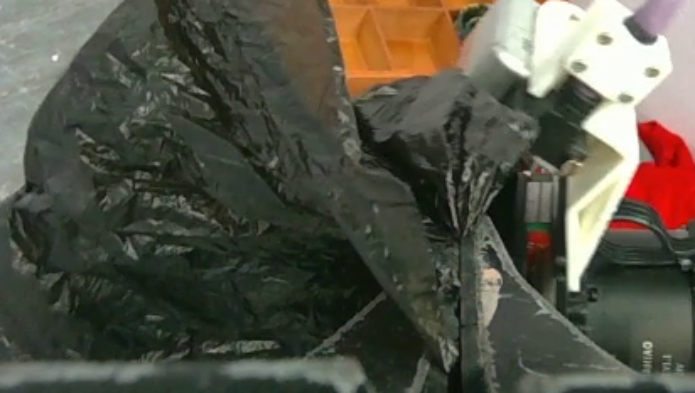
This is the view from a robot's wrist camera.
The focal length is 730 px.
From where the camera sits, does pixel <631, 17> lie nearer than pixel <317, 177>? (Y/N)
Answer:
N.
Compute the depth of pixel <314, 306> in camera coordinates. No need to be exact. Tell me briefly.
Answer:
Along the camera's viewing axis, pixel <314, 306> is 129 mm out.
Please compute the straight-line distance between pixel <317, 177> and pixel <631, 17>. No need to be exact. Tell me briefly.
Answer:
The Euclidean distance from pixel <317, 177> to pixel <631, 17> measures 108 mm.
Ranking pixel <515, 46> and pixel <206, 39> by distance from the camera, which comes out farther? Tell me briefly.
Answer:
Of pixel <515, 46> and pixel <206, 39>, the more distant from the viewpoint is pixel <515, 46>.
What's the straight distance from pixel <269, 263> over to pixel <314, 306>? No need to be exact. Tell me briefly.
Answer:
The estimated distance from pixel <314, 306> to pixel <269, 263> is 11 mm.
